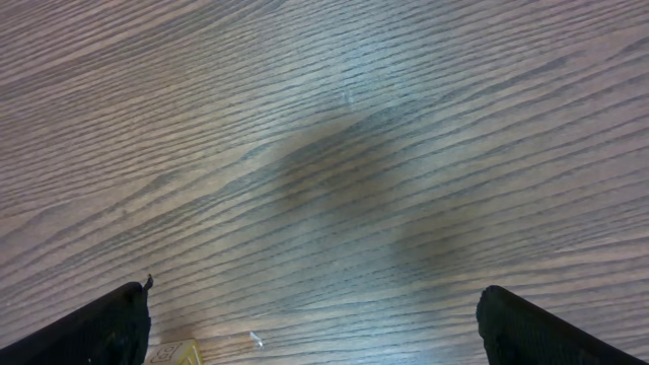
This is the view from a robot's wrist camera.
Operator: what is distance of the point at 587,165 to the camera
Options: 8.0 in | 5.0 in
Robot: 8.0 in
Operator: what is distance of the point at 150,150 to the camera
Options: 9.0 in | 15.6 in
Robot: 9.0 in
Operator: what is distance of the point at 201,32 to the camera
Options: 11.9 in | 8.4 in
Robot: 8.4 in
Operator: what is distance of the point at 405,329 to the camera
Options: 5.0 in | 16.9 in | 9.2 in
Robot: 9.2 in
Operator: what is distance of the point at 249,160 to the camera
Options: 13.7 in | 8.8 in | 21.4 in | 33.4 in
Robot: 8.8 in
